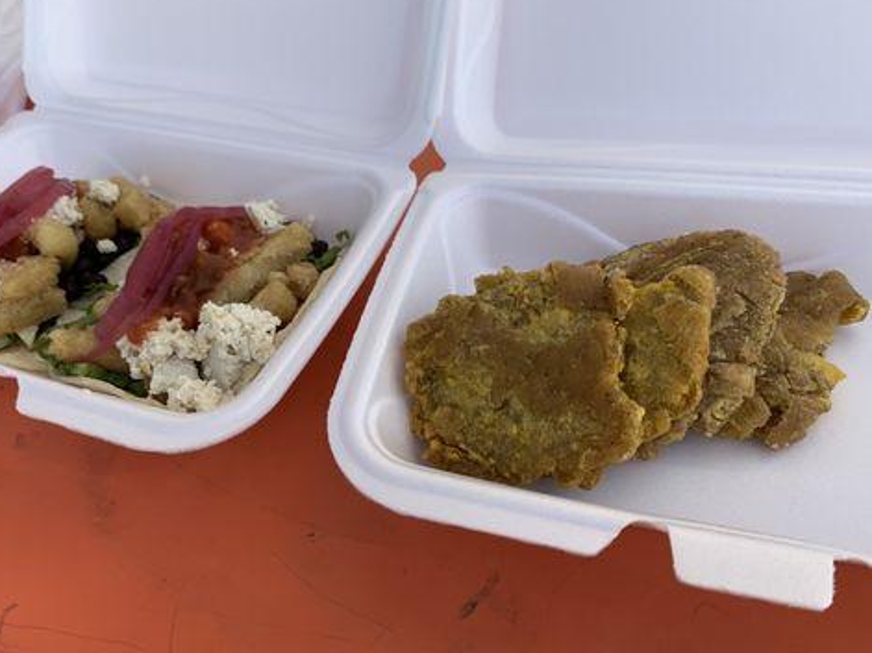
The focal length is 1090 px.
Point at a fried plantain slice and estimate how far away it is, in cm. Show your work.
Location: (526, 378)
Edge pixels: (411, 413), (622, 346)
Apparent size = sqrt((622 - 411)^2 + (413 - 346)^2) = 221 px
True size ≈ 7.8 cm
Distance = focal length * true size / apparent size = 1090 * 7.8 / 221 = 38.5 cm
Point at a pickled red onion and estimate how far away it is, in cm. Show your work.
Location: (158, 269)
Edge pixels: (97, 352), (208, 208)
Apparent size = sqrt((208 - 97)^2 + (352 - 208)^2) = 182 px
True size ≈ 7.9 cm
Distance = focal length * true size / apparent size = 1090 * 7.9 / 182 = 47.3 cm
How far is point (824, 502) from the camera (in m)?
0.392
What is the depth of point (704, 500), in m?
0.394
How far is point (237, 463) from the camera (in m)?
0.417
